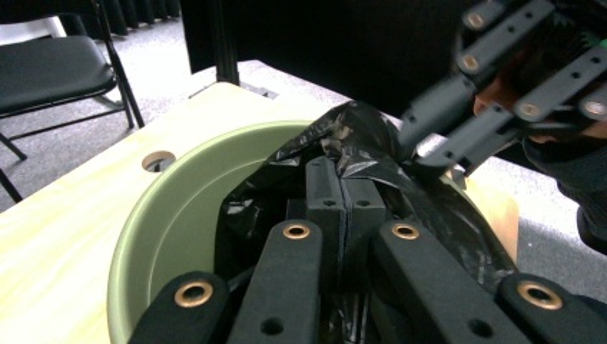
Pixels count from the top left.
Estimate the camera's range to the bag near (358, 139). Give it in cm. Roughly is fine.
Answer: Somewhere near 13 centimetres.
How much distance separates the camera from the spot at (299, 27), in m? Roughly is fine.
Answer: Its depth is about 1.43 metres.
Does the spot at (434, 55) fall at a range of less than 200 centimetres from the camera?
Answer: yes
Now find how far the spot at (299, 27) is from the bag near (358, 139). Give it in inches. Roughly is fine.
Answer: Roughly 57 inches in a straight line.
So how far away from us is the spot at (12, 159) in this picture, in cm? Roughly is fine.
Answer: The depth is 126 centimetres.
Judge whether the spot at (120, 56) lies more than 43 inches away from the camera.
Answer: yes
